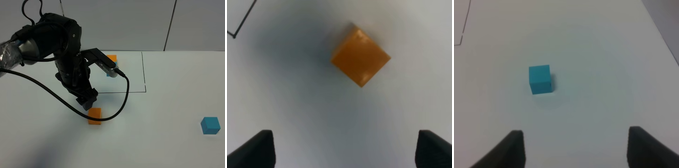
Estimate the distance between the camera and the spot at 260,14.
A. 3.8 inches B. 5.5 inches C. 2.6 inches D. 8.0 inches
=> D.
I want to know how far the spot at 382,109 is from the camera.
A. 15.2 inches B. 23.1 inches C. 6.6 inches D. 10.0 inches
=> D.
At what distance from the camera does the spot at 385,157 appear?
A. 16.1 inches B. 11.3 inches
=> B.
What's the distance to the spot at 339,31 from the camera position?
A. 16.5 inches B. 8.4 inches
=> B.
